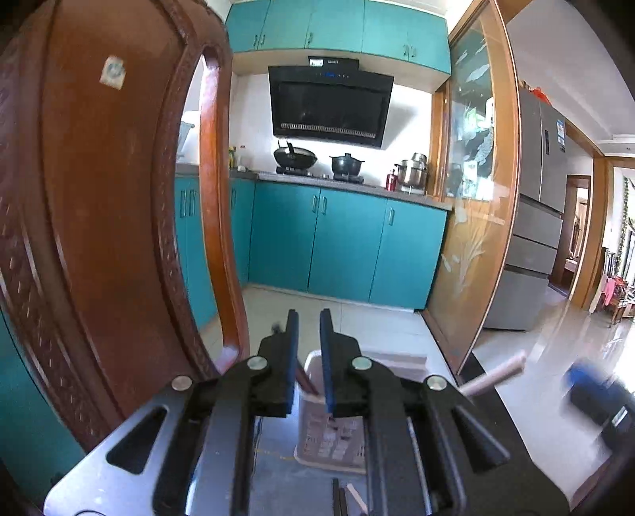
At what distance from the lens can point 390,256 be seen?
4.973ft

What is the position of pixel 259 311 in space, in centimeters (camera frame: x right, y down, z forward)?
(-27.7, 32.9, 142.0)

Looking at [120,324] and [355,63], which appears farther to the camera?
[355,63]

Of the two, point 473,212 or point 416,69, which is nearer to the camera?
point 473,212

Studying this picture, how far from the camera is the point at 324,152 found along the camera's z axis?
1847 mm

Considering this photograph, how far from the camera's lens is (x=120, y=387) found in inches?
4.51

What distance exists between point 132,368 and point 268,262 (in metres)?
1.509

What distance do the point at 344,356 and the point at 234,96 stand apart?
2335mm

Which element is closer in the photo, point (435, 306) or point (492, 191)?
point (492, 191)

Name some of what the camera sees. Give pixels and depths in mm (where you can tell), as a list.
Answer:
- glass sliding door (476, 198)
- grey table (277, 476)
- white chopstick (493, 376)
- white slotted utensil basket (330, 444): 213 mm
- brown chopstick (306, 384)

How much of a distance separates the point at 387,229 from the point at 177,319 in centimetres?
144.0

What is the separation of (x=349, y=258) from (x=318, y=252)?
20.2 cm

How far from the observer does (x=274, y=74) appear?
1.399m

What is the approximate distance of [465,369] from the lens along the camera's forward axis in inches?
38.96

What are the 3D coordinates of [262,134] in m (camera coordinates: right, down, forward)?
(-0.367, -1.023, 1.855)

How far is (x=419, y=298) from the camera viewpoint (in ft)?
5.141

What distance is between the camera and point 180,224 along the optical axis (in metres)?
0.807

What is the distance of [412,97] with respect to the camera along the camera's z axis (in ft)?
5.366
